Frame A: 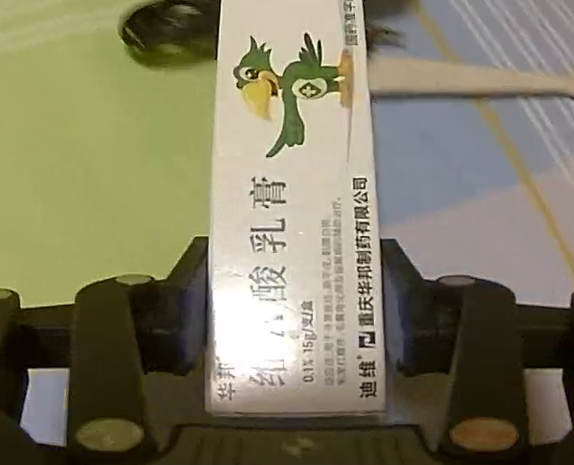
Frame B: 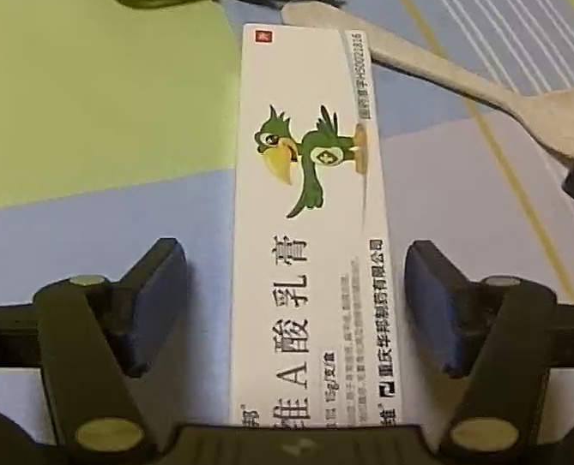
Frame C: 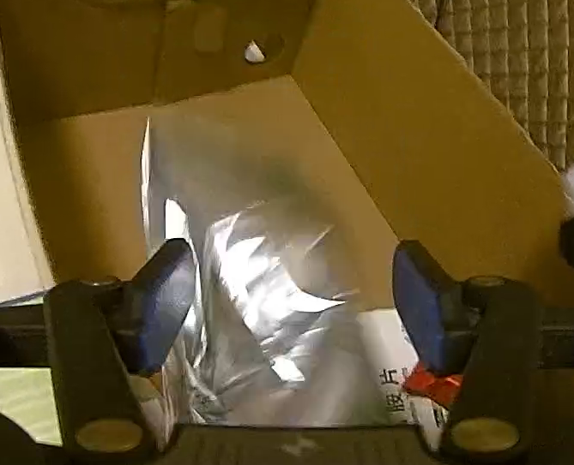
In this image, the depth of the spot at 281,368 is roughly 0.321 m.
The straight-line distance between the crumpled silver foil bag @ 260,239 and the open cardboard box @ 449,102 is 0.129 m.
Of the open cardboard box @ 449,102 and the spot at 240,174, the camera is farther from the spot at 240,174.
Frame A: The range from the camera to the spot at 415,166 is 0.196 m.
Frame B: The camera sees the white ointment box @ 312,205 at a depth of 0.152 m.
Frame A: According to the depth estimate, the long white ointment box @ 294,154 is 0.147 m from the camera.
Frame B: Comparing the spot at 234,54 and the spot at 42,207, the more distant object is the spot at 234,54.
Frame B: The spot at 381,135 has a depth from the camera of 0.203 m.
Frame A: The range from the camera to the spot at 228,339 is 0.136 m.
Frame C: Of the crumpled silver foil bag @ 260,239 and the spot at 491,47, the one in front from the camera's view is the crumpled silver foil bag @ 260,239.
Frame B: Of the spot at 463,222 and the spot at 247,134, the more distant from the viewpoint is the spot at 463,222.
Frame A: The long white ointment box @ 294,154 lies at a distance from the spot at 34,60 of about 0.108 m.
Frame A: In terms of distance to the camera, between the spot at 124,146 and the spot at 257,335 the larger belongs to the spot at 124,146.
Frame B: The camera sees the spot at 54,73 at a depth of 0.200 m.
